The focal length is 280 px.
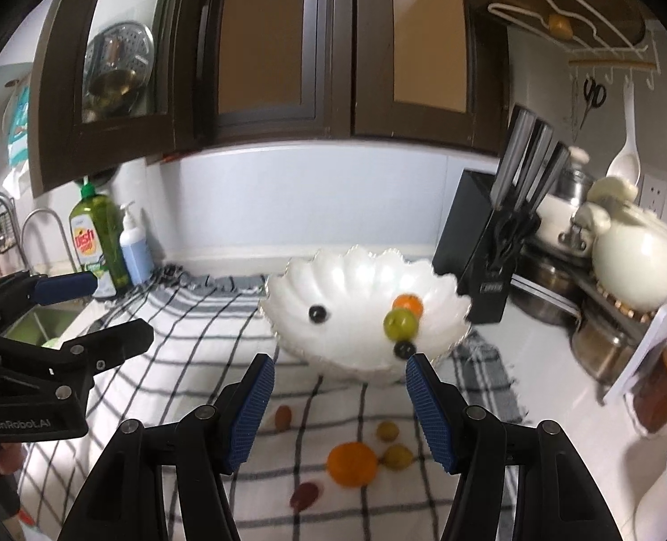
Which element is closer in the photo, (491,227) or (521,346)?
(491,227)

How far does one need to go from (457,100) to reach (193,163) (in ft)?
1.839

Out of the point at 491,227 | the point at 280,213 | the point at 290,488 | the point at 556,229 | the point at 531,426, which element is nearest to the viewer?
the point at 290,488

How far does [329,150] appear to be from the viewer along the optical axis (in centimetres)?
45.5

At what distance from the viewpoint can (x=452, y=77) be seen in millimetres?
456

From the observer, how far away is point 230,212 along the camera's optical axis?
499mm

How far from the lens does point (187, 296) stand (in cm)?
46.8

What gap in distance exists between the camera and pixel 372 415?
26.7 centimetres

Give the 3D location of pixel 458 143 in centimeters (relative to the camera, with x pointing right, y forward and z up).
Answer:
(26.7, 50.7, 27.8)

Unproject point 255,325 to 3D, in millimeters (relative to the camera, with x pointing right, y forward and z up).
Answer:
(-120, 408, -83)

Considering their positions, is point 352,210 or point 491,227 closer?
point 491,227

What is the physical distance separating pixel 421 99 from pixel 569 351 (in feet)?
1.839

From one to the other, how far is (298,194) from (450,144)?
0.340 meters

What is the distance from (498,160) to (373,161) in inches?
11.64

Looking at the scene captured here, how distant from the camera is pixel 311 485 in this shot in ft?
0.615

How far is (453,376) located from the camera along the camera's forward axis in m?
0.313

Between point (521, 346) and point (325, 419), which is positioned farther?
point (521, 346)

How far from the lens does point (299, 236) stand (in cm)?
53.2

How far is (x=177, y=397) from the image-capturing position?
274 millimetres

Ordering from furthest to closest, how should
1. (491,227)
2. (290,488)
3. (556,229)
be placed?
1. (556,229)
2. (491,227)
3. (290,488)

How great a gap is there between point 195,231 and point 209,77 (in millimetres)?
376

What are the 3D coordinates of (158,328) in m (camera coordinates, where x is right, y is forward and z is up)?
(-0.293, 0.388, -0.094)

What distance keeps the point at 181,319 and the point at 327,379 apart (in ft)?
0.897
